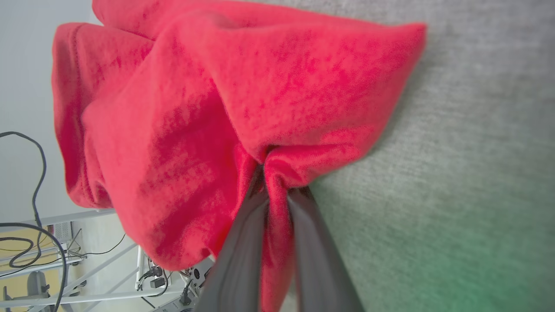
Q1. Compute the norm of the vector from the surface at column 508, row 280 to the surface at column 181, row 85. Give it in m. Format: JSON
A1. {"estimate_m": 0.126}

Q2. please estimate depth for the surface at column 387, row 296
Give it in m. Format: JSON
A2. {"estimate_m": 0.081}

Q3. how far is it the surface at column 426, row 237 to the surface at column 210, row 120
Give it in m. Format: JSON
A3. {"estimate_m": 0.092}

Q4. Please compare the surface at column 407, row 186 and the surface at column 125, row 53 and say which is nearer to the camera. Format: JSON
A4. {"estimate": "surface at column 407, row 186"}

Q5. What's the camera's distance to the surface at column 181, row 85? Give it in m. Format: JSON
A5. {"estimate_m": 0.082}

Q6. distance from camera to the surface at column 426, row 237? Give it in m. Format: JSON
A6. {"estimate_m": 0.070}

